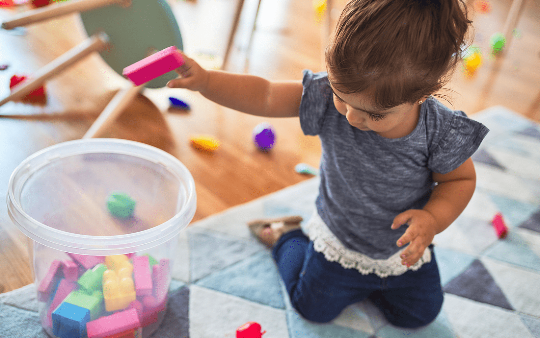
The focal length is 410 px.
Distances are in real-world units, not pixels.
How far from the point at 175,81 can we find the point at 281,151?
0.61m

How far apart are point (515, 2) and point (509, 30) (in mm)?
128

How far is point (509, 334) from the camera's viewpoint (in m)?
0.73

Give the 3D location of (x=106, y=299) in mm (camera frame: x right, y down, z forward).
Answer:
(-229, 183, 577)

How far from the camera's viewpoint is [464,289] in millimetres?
812

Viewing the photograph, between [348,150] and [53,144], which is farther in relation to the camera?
[53,144]

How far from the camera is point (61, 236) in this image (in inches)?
19.6

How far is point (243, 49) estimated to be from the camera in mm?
1496

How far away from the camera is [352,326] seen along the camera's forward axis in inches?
28.4

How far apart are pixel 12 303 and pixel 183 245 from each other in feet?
0.93

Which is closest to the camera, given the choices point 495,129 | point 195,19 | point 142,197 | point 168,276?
point 168,276

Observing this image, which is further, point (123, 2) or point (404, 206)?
point (123, 2)

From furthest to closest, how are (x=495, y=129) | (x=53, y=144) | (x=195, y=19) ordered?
(x=195, y=19) > (x=495, y=129) > (x=53, y=144)

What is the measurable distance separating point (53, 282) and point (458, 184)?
0.62 meters

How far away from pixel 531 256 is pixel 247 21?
1391 millimetres

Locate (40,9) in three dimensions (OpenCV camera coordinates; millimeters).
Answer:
(-495, -343, 889)

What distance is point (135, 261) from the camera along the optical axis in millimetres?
614

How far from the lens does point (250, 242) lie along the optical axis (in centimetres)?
84

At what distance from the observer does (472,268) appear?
0.86 meters

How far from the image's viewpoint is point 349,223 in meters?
0.71

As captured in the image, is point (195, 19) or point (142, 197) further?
point (195, 19)

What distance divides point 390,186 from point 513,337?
0.37 meters

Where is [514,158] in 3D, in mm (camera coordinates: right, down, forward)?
(744, -31, 1251)
